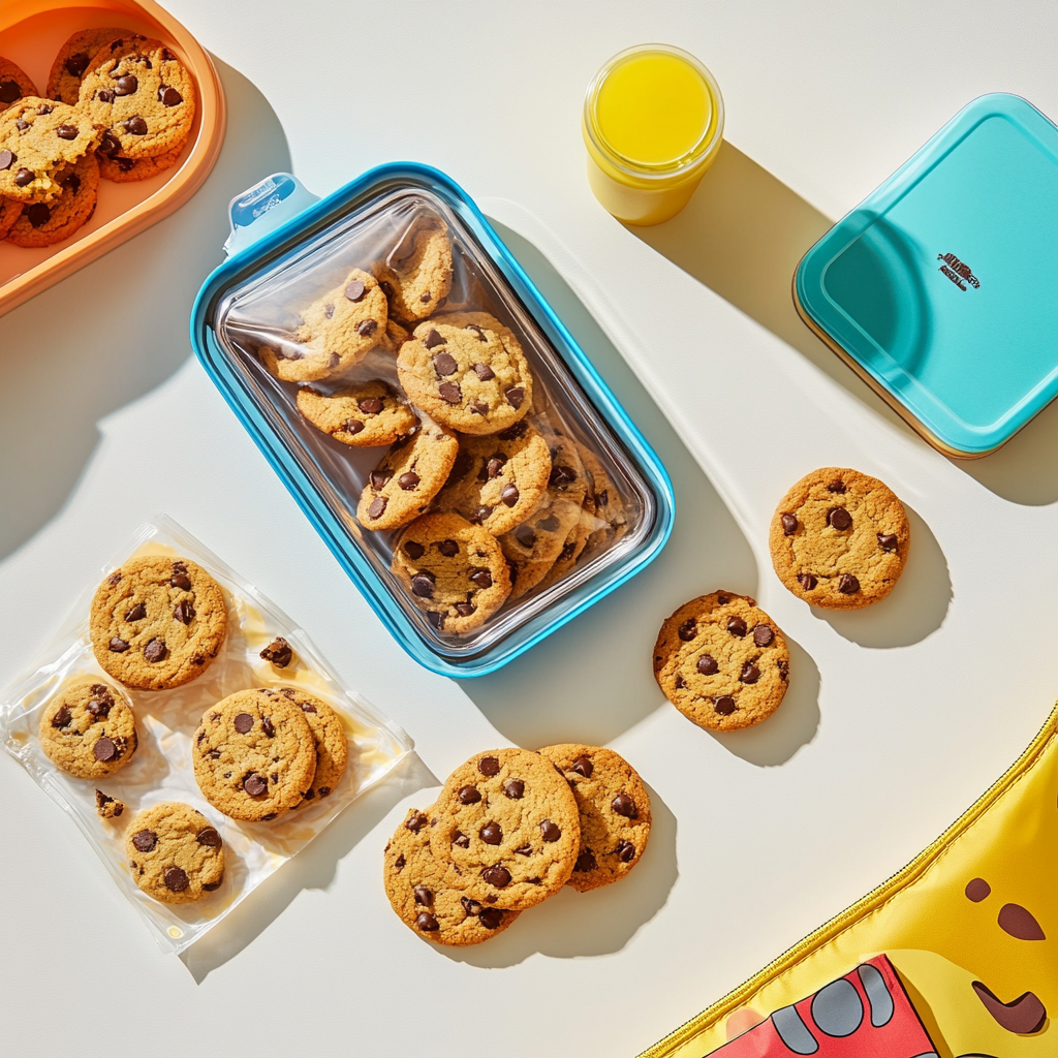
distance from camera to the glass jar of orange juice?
about 18 inches
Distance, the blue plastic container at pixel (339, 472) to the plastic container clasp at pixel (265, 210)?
about 5 inches
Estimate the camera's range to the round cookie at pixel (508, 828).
about 19 inches
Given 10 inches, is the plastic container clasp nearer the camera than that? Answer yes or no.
no
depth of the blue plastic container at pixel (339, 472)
about 19 inches
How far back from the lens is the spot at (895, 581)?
about 20 inches
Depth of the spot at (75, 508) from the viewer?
about 21 inches
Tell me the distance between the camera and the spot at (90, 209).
about 20 inches
